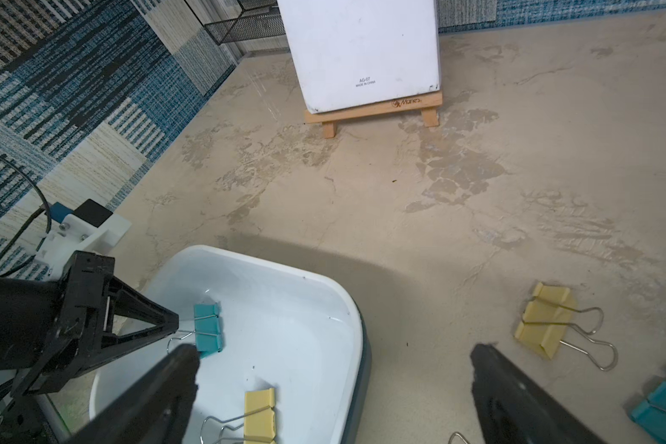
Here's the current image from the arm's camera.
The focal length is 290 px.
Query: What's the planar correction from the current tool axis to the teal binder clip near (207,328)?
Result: left: 14.2 cm / down: 17.2 cm
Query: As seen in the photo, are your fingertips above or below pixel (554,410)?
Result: above
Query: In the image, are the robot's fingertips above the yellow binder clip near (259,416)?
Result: yes
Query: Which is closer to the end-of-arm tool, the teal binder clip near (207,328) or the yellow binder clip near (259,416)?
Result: the yellow binder clip
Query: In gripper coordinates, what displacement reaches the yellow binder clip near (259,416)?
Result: left: 6.6 cm / down: 17.8 cm / forward: 8.1 cm
